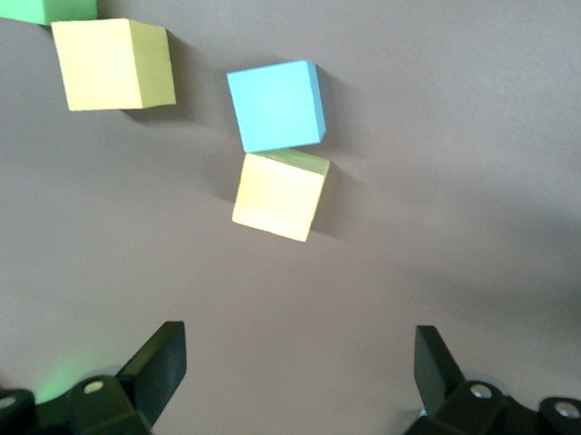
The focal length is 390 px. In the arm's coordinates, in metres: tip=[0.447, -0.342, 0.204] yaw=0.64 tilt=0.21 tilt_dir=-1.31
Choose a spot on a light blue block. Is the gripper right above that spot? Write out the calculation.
Light blue block: at (276, 105)
Going straight down, the gripper lands at: (331, 200)
Error right in the image ≈ -0.036 m
Error up in the image ≈ 0.091 m
Image right, in the arm's axes = (cos(yaw), sin(yaw)) = (cos(0.64), sin(0.64)) = (0.802, 0.597)
Image up, in the arm's axes = (-sin(yaw), cos(yaw)) = (-0.597, 0.802)
Move = error right * image right + error up * image up = -0.036 * (0.802, 0.597) + 0.091 * (-0.597, 0.802) = (-0.083, 0.051) m
New position = tip + move = (0.447, -0.342) + (-0.083, 0.051) = (0.364, -0.291) m
Length of the move = sqrt((-0.083)^2 + 0.051^2) = 0.097 m
Lined up (within 0.02 m)? 0.097 >= 0.02, so no
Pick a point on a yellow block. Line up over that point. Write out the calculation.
Yellow block: at (279, 195)
Going straight down, the gripper lands at: (331, 200)
Error right in the image ≈ -0.038 m
Error up in the image ≈ 0.021 m
Image right, in the arm's axes = (cos(yaw), sin(yaw)) = (cos(0.64), sin(0.64)) = (0.802, 0.597)
Image up, in the arm's axes = (-sin(yaw), cos(yaw)) = (-0.597, 0.802)
Move = error right * image right + error up * image up = -0.038 * (0.802, 0.597) + 0.021 * (-0.597, 0.802) = (-0.043, -0.006) m
New position = tip + move = (0.447, -0.342) + (-0.043, -0.006) = (0.404, -0.348) m
Length of the move = sqrt((-0.043)^2 + (-0.006)^2) = 0.043 m
Lined up before the move (within 0.02 m)? 0.043 >= 0.02, so no
